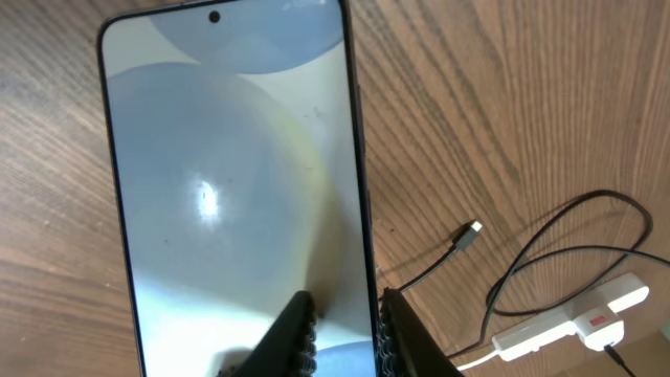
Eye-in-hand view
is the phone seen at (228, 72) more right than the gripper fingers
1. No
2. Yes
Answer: 1.
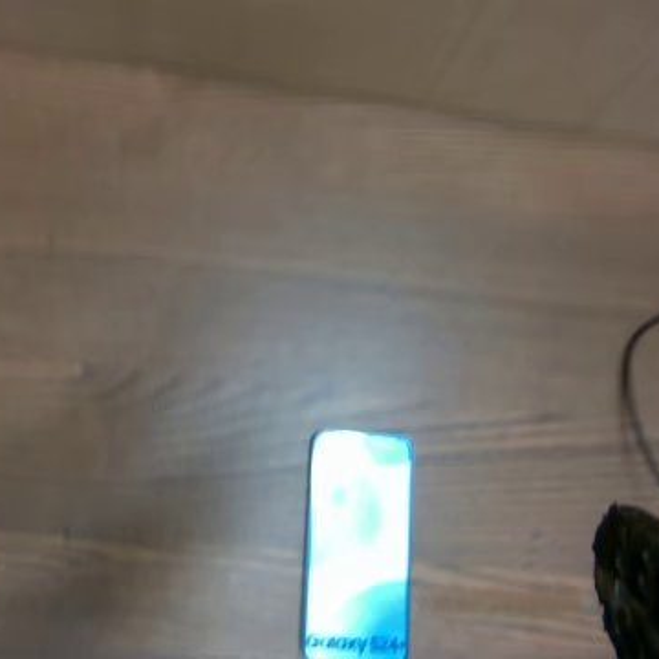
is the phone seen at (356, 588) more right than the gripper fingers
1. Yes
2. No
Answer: 1.
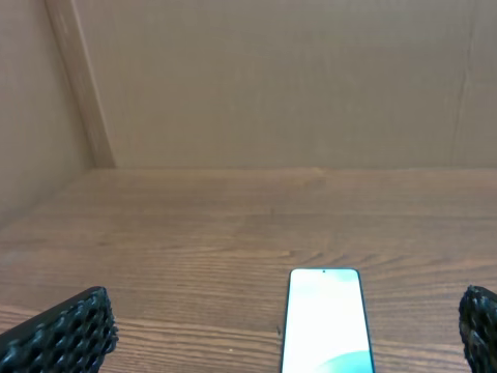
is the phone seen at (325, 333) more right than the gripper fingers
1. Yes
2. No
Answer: 1.
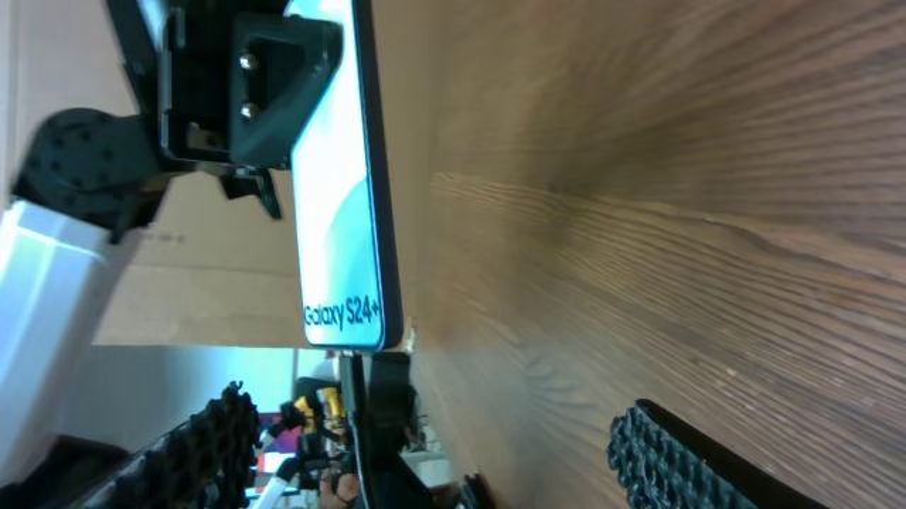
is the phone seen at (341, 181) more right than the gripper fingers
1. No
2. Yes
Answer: 1.
